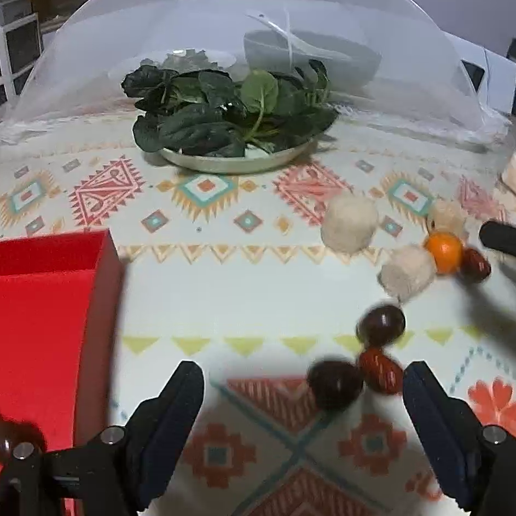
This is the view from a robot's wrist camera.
If you read the image row by row starting at the bottom edge, which of the labelled orange seen at (447, 250) or the dark round fruit seen at (335, 381) comes up first?
Answer:
the dark round fruit
Which direction would be a mistaken instruction for sliding from the dark round fruit seen at (335, 381) over to the labelled orange seen at (447, 250) in this image, right or left?
Answer:
left
Which one, the dark round fruit seen at (335, 381) or the labelled orange seen at (447, 250), is not the rightmost of the two?
Answer:
the dark round fruit
